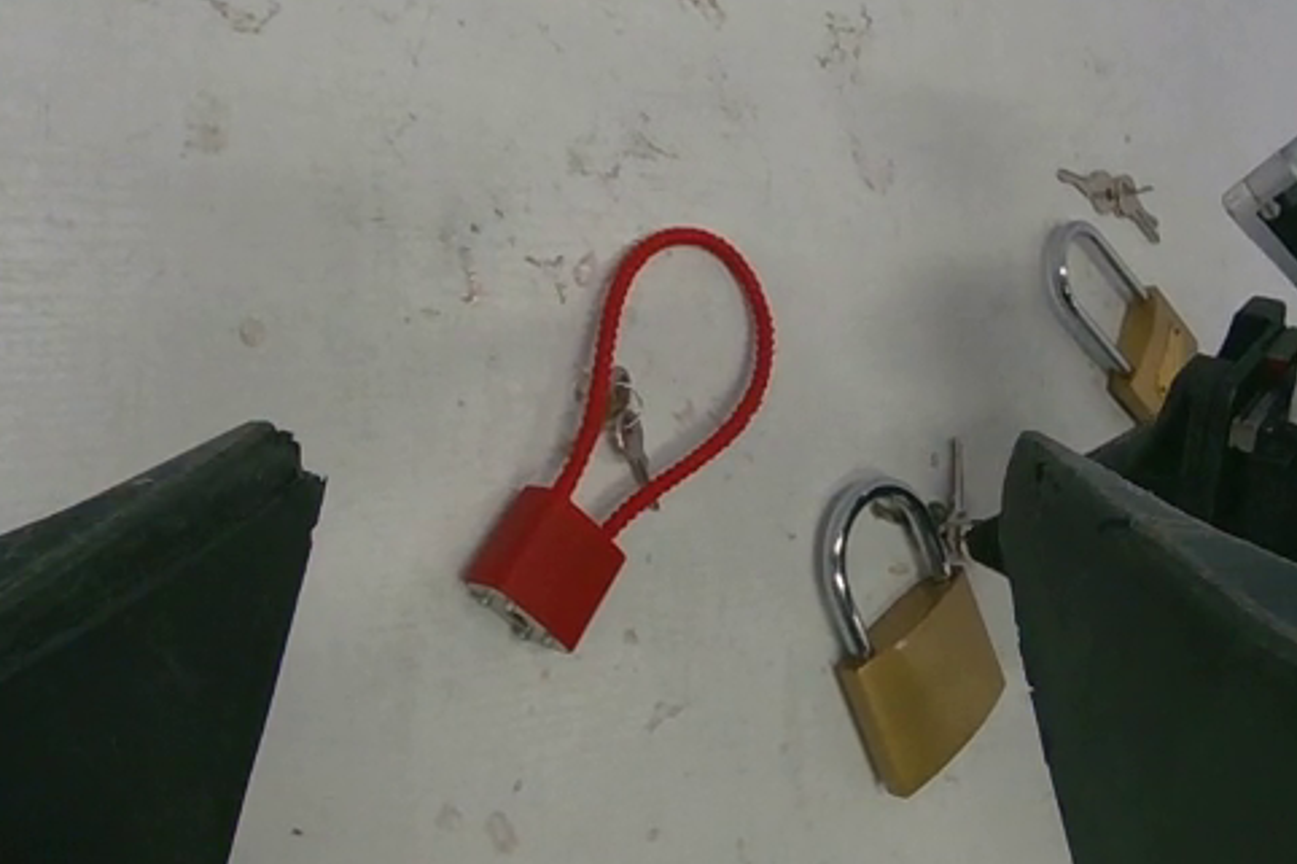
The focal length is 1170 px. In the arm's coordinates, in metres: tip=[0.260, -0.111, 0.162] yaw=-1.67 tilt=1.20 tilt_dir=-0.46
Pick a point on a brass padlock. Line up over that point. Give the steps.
Brass padlock: at (1147, 359)
Where the gripper would land: (212, 477)
Offset right in the image ≈ 0.402 m
Offset up in the image ≈ 0.065 m
Image right, in the arm's axes = (cos(yaw), sin(yaw)) = (cos(-1.67), sin(-1.67)) = (-0.099, -0.995)
Image up, in the arm's axes = (-sin(yaw), cos(yaw)) = (0.995, -0.099)
Move = offset right × image right + offset up × image up = 0.402 × (-0.099, -0.995) + 0.065 × (0.995, -0.099) = (0.025, -0.406) m
Goal = tip + move = (0.260, -0.111) + (0.025, -0.406) = (0.285, -0.517) m
Distance to move = √(0.025² + (-0.406)²) = 0.407 m
Lined up to begin with (within 0.02 m)? 0.407 ≥ 0.02, so no
